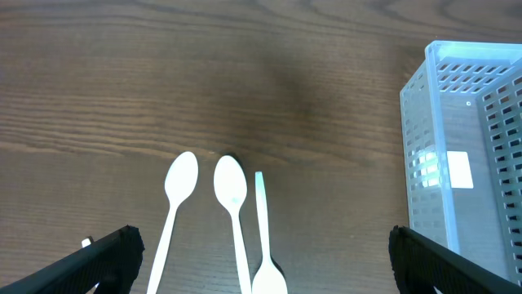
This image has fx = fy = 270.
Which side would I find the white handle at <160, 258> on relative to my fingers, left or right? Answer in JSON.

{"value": "left"}

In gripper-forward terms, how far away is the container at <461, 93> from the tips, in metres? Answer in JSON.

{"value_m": 0.271}

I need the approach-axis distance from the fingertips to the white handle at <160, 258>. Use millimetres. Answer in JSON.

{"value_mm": 141}

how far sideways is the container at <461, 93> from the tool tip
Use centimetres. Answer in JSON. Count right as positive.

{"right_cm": 26.1}

